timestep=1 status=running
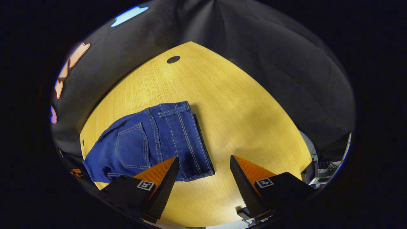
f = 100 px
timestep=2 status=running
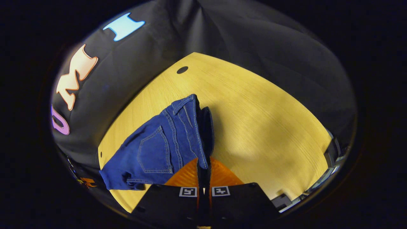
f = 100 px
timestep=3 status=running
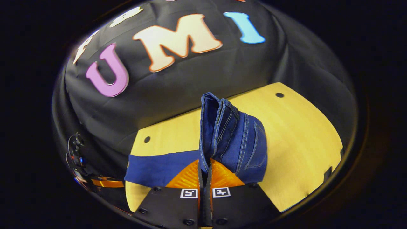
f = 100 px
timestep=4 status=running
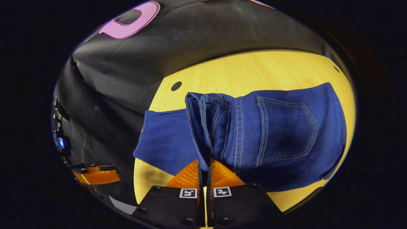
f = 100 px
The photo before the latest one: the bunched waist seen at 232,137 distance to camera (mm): 171
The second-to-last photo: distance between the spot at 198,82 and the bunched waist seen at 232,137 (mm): 441
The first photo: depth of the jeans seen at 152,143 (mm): 189
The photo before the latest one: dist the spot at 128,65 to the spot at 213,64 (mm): 450
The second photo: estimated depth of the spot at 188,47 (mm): 394
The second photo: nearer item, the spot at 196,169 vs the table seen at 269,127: spot at 196,169
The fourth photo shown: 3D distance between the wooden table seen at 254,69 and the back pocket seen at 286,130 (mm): 238
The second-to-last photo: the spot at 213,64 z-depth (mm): 470
